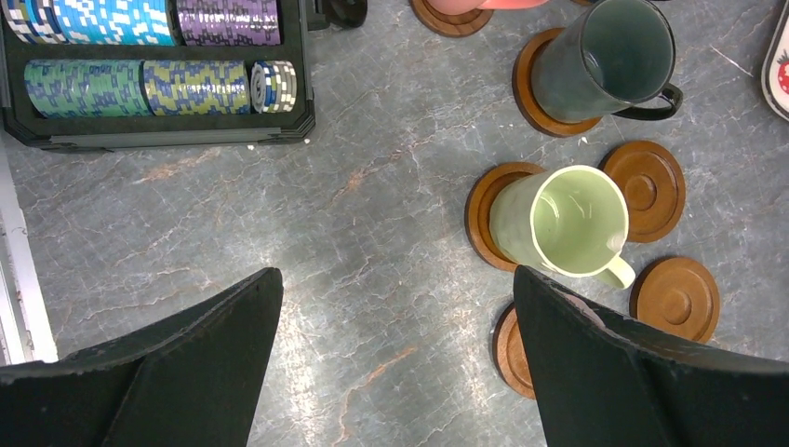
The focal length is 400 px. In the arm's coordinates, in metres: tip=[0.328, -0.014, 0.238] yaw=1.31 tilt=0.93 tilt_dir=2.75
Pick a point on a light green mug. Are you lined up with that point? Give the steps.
Light green mug: pixel (560, 223)
Where the gripper would land, going straight down: (354, 254)
Gap right in the image: about 0.198 m
Gap up in the image: about 0.029 m
Image right, in the arm's axes = (cos(yaw), sin(yaw)) = (cos(1.31), sin(1.31)) = (0.258, 0.966)
Image up, in the arm's axes = (-sin(yaw), cos(yaw)) = (-0.966, 0.258)
Move = gap right * image right + gap up * image up = 0.198 * (0.258, 0.966) + 0.029 * (-0.966, 0.258) = (0.023, 0.199) m
New position = tip + move = (0.328, -0.014) + (0.023, 0.199) = (0.351, 0.185) m
Distance to move = sqrt(0.023^2 + 0.199^2) = 0.200 m
Lined up (within 0.02 m)? 0.200 >= 0.02, so no
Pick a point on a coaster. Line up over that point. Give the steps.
Coaster: pixel (639, 165)
Where the gripper would land, going straight down: (354, 254)
Gap right in the image: about 0.303 m
Gap up in the image: about 0.091 m
Image right, in the arm's axes = (cos(yaw), sin(yaw)) = (cos(1.31), sin(1.31)) = (0.258, 0.966)
Image up, in the arm's axes = (-sin(yaw), cos(yaw)) = (-0.966, 0.258)
Move = gap right * image right + gap up * image up = 0.303 * (0.258, 0.966) + 0.091 * (-0.966, 0.258) = (-0.010, 0.316) m
New position = tip + move = (0.328, -0.014) + (-0.010, 0.316) = (0.318, 0.302) m
Distance to move = sqrt((-0.010)^2 + 0.316^2) = 0.316 m
Already lined up (within 0.02 m)? 0.316 >= 0.02, so no
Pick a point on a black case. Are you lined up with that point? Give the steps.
Black case: pixel (70, 135)
Where the gripper would land, going straight down: (354, 254)
Gap right in the image: about -0.203 m
Gap up in the image: about 0.088 m
Image right, in the arm's axes = (cos(yaw), sin(yaw)) = (cos(1.31), sin(1.31)) = (0.258, 0.966)
Image up, in the arm's axes = (-sin(yaw), cos(yaw)) = (-0.966, 0.258)
Move = gap right * image right + gap up * image up = -0.203 * (0.258, 0.966) + 0.088 * (-0.966, 0.258) = (-0.137, -0.173) m
New position = tip + move = (0.328, -0.014) + (-0.137, -0.173) = (0.191, -0.187) m
Distance to move = sqrt((-0.137)^2 + (-0.173)^2) = 0.221 m
Lined up (within 0.02 m)? 0.221 >= 0.02, so no
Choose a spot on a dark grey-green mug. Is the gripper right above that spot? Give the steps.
Dark grey-green mug: pixel (604, 67)
Where the gripper would land, going straight down: (354, 254)
Gap right in the image: about 0.246 m
Gap up in the image: about 0.184 m
Image right, in the arm's axes = (cos(yaw), sin(yaw)) = (cos(1.31), sin(1.31)) = (0.258, 0.966)
Image up, in the arm's axes = (-sin(yaw), cos(yaw)) = (-0.966, 0.258)
Move = gap right * image right + gap up * image up = 0.246 * (0.258, 0.966) + 0.184 * (-0.966, 0.258) = (-0.114, 0.285) m
New position = tip + move = (0.328, -0.014) + (-0.114, 0.285) = (0.214, 0.271) m
Distance to move = sqrt((-0.114)^2 + 0.285^2) = 0.307 m
Lined up (within 0.02 m)? 0.307 >= 0.02, so no
